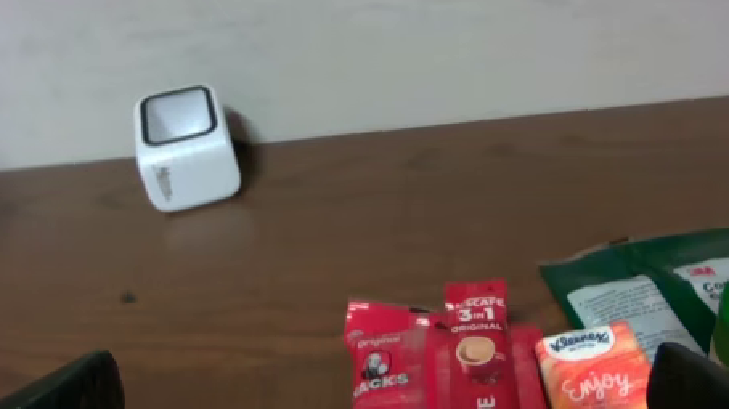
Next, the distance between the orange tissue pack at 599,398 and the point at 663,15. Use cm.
Approximately 47.0 cm.
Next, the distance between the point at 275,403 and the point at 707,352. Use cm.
Approximately 24.1 cm.
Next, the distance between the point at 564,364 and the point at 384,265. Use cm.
Approximately 16.7 cm.
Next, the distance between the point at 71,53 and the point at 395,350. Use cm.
Approximately 53.4 cm.
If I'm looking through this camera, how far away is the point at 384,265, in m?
Somewhere near 0.399 m.
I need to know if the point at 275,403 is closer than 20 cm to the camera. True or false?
false
